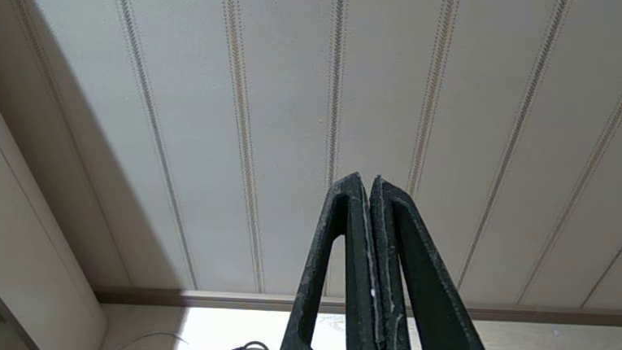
The distance between the lens and the striped wall panelling at [529, 84] is 47.9 cm.
The distance between the lens and the surface at [501, 81] is 48.1 cm.
The distance between the lens and the surface at [491, 93] is 49.0 cm.
